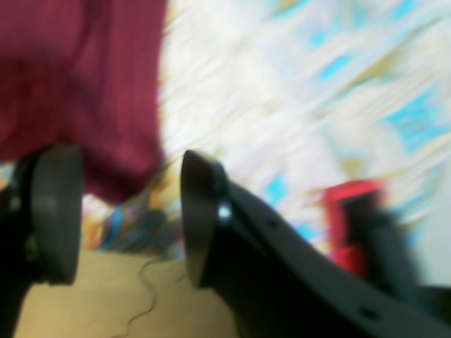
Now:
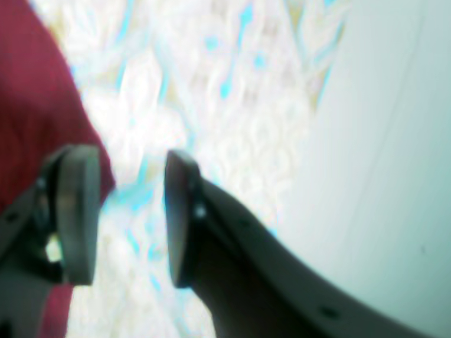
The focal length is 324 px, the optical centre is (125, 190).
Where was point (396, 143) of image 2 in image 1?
out of view
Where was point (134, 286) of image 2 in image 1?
[250, 63]
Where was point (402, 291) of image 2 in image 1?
out of view
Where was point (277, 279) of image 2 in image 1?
on the gripper
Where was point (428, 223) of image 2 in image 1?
out of view
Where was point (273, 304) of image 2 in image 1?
on the gripper
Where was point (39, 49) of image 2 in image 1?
out of view
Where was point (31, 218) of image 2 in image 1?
on the gripper
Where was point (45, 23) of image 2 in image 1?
out of view
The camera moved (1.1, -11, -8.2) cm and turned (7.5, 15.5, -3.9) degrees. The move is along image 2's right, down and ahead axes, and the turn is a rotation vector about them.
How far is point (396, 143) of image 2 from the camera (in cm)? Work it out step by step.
In image 1: out of view, so can't triangulate
Estimated depth ≈ 28.7 cm
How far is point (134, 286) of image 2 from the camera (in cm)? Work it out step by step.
In image 1: (250, 63)
Lens distortion: small
Without the rotation = (250, 63) rotated by (-7.5, -15.5, 3.9) degrees = (160, 121)
Parallax in y = 121 - 286 = -165 px
Pixels from centre = 121 - 190 = -69 px
Depth = (focal length · move down - pixels from centre · move ahead) / parallax = (324 · (-11) - (-69) · (-8.2)) / (-165) = (-3564 - 565.8) / (-165) = -4129.8 / (-165) = 25.0 cm
